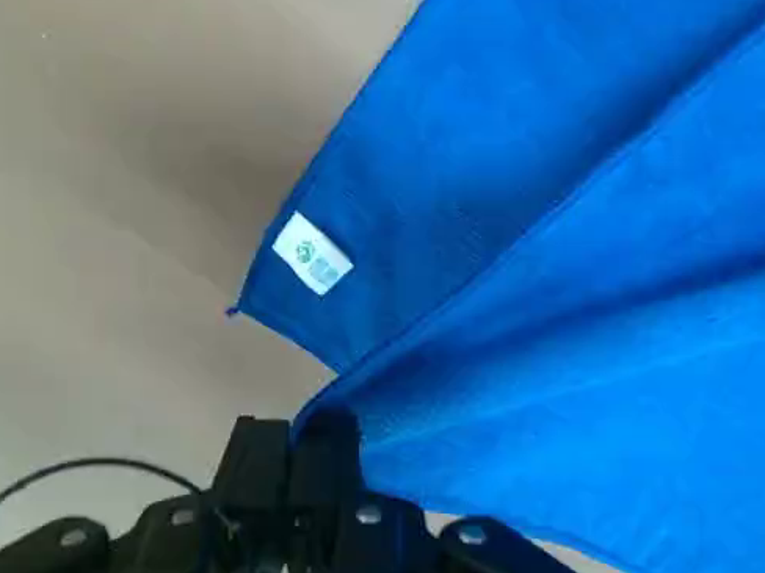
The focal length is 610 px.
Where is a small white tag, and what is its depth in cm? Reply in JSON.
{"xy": [301, 246], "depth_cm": 27.3}
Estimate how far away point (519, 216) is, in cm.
25.8
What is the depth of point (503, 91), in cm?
24.1
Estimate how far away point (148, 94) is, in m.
0.261
